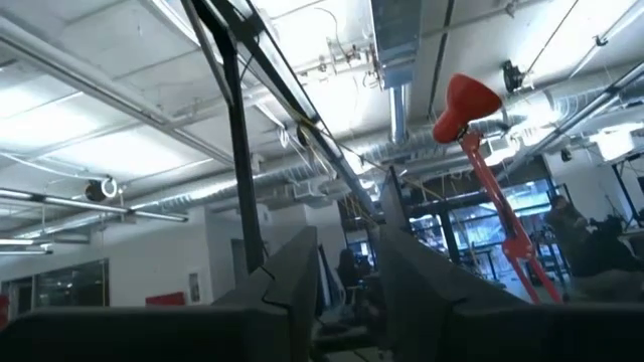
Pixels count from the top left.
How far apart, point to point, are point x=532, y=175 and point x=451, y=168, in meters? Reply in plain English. Straight-line distance, point x=532, y=175 to point x=451, y=168: 1.21 m.
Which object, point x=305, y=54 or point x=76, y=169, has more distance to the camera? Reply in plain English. Seen from the camera, of point x=305, y=54 and point x=76, y=169 the further one is point x=76, y=169.
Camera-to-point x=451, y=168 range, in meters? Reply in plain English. The distance between the lens and point x=451, y=168 is 5.33 m.
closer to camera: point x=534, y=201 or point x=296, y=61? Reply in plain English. Of point x=296, y=61 and point x=534, y=201, the one nearer the lens is point x=296, y=61.
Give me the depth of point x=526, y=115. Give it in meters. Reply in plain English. The distance between the lens and point x=526, y=115 is 4.31 m.
